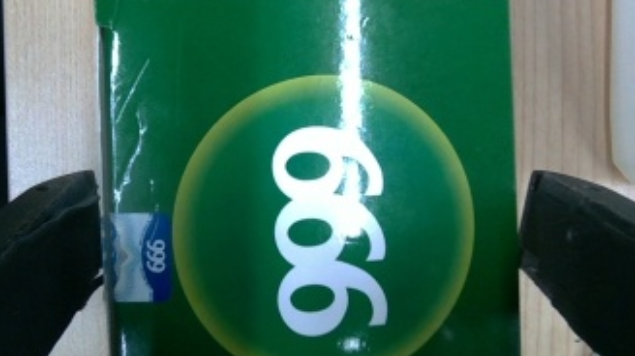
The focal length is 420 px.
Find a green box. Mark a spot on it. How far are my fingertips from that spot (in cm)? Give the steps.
Where the fingertips would meet: at (307, 184), depth ≈ 11.2 cm
Green box: at (306, 136), depth ≈ 7.4 cm
Ahead = object depth - fingertip depth = 7.4 - 11.2 = -3.8 cm
Right of the fingertips ≈ -0.3 cm
Down from the fingertips ≈ -1.1 cm
Straight-line distance = sqrt(ahead^2 + right^2 + down^2) = sqrt((-3.8)^2 + (-0.3)^2 + (-1.1)^2) = 4.0 cm
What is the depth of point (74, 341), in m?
0.142
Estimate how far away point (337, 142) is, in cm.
7.4
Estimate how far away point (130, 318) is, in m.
0.072
